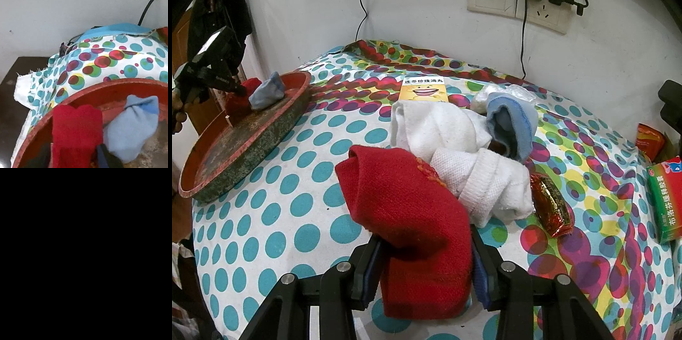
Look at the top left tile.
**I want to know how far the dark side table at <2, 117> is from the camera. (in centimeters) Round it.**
39

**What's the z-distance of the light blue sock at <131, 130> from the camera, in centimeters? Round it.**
13

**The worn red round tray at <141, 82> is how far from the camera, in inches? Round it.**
7

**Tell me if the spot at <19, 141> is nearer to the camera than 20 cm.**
No.

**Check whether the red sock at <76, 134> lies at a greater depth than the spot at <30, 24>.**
No.

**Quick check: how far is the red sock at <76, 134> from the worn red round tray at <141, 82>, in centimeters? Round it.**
12

